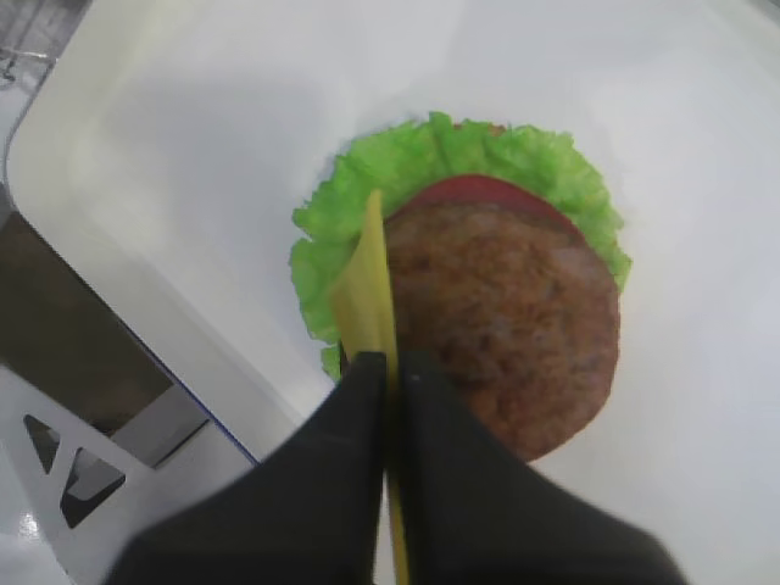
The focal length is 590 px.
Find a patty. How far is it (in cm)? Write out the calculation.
Position in the image: (502, 291)
Endpoints: (402, 211), (606, 398)
Size in the image = sqrt((606 - 402)**2 + (398 - 211)**2) = 277 px
True size ~ 8.7 cm
Depth = focal length * true size / size in the image = 590 * 8.7 / 277 = 18.5 cm
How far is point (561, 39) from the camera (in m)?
0.214
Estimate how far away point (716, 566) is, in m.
0.216
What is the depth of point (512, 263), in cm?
18.4
